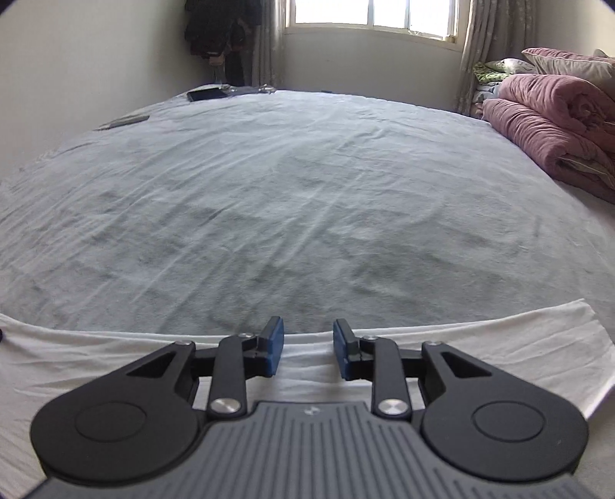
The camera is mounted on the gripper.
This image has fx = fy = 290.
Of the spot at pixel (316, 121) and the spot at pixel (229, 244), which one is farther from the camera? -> The spot at pixel (316, 121).
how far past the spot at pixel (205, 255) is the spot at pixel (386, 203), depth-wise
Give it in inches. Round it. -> 3 inches.
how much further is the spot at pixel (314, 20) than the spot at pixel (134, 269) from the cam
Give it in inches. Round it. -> 64 inches.
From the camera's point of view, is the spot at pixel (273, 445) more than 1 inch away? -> Yes.
